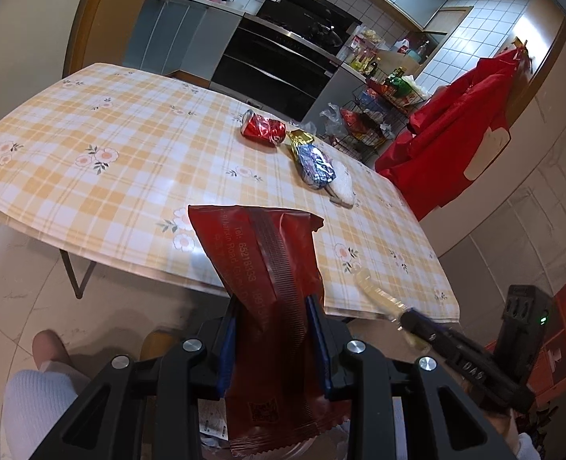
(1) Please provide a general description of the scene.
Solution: The photo shows a kitchen in which a gripper holds a dark reddish-brown wrapper in front of a table with a pale checked, floral covering. Several small packets lie on the table, and dark appliances and a cluttered rack stand behind it. A second black gripper is visible at the right.
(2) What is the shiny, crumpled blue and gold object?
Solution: It appears to be a crumpled foil packet or wrapper.
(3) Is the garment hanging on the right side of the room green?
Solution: No, it is red.
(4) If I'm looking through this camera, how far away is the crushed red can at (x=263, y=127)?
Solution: 50.1 cm.
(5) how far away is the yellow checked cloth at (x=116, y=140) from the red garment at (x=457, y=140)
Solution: 101.3 cm.
